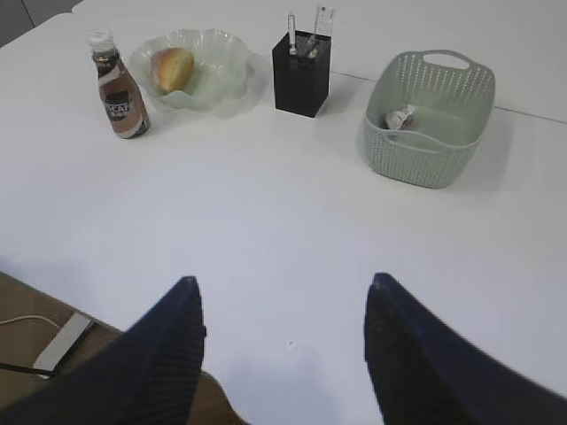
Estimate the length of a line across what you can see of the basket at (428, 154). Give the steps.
Actual size ≈ 15.8 cm
Endpoints: (371, 95), (479, 136)
Size in the image = sqrt((479 - 371)^2 + (136 - 95)^2) = 116 px
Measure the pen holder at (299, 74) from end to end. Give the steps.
Actual size ≈ 12.9 cm
Endpoints: (297, 113), (302, 31)
Size in the image = sqrt((302 - 297)^2 + (113 - 31)^2) = 82 px
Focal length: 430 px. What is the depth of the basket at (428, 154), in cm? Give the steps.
Distance = focal length * actual size / size in the image = 430 * 15.8 / 116 = 58.6 cm
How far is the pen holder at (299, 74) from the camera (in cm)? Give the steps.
Distance = focal length * actual size / size in the image = 430 * 12.9 / 82 = 67.6 cm
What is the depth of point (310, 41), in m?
0.68
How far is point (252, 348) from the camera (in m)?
0.46
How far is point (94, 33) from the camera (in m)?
0.60
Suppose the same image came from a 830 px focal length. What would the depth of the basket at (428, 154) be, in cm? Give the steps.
Distance = focal length * actual size / size in the image = 830 * 15.8 / 116 = 113.1 cm
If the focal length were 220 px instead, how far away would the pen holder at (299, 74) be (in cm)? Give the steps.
Distance = focal length * actual size / size in the image = 220 * 12.9 / 82 = 34.6 cm
